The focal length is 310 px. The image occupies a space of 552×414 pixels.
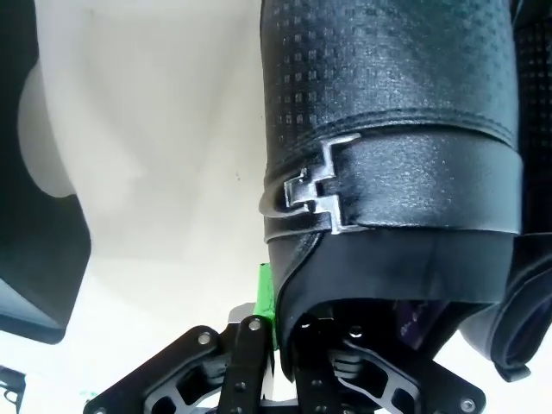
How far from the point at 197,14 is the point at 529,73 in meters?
0.149

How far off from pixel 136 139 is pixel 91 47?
0.168ft

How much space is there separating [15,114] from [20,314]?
0.362 feet

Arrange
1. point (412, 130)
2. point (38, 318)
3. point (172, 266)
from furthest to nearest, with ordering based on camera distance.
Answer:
point (172, 266), point (38, 318), point (412, 130)

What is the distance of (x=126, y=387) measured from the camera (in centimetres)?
7.6

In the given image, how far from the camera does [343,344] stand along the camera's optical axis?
0.313 ft

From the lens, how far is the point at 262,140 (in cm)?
14.6

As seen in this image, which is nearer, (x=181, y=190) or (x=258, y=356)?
(x=258, y=356)

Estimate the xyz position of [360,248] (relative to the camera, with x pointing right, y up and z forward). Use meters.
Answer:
(0.021, -0.008, 0.075)

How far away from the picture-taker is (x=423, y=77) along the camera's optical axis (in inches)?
2.52

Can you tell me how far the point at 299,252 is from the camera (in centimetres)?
8.6

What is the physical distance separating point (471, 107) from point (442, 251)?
36mm

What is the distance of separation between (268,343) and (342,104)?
0.253ft

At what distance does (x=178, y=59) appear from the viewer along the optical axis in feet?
0.390

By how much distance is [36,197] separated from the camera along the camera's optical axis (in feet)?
0.399

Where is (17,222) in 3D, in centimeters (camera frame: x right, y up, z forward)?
(-11.8, -0.3, 10.7)

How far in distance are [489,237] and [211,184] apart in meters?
0.129

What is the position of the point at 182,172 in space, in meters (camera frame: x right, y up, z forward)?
(-0.048, 0.021, 0.154)

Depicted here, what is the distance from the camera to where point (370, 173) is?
71mm

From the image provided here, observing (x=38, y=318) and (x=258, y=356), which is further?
(x=38, y=318)

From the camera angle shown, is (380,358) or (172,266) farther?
(172,266)

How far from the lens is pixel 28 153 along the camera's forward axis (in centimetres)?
13.3

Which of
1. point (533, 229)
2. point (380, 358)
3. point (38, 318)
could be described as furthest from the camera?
point (38, 318)
